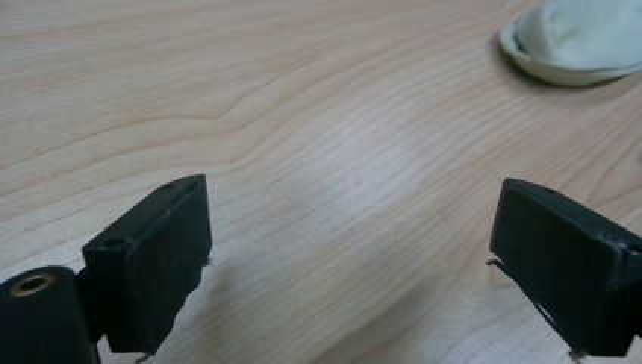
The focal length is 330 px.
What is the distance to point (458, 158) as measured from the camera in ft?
0.484

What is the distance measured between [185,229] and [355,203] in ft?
0.221

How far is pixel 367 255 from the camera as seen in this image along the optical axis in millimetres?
118

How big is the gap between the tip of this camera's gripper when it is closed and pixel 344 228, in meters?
0.013

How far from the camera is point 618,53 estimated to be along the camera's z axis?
19.7cm

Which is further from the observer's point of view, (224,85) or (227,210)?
(224,85)

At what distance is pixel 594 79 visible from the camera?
0.608ft

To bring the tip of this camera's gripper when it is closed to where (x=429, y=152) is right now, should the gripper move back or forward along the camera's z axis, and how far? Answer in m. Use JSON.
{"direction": "forward", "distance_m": 0.034}

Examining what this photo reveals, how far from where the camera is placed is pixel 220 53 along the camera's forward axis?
0.166 m

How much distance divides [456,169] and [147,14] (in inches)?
7.03

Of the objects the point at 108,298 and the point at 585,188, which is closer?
the point at 108,298

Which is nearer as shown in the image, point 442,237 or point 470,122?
point 442,237

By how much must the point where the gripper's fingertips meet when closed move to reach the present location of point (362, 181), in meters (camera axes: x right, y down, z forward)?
(0.007, -0.008, 0.021)

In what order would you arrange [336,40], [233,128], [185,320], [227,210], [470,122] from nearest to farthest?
[185,320]
[227,210]
[233,128]
[470,122]
[336,40]

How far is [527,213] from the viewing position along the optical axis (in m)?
0.081

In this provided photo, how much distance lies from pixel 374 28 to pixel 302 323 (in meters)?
0.170

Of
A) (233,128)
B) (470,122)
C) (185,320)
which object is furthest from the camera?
(470,122)

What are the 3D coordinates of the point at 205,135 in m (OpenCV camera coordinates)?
(-0.049, -0.020, 0.138)

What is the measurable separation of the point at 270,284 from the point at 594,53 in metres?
0.227

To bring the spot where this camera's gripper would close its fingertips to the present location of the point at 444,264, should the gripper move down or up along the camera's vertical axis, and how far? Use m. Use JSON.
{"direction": "down", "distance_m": 0.022}

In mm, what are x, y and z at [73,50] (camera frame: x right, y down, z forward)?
(-118, -63, 155)

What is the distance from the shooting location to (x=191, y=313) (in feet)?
0.330

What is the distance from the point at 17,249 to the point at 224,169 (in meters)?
0.070

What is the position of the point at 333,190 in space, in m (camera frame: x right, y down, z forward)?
(0.005, 0.003, 0.131)

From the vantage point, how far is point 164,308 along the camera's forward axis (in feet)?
0.231

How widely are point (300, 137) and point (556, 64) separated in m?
0.146

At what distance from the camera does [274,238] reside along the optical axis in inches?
4.60
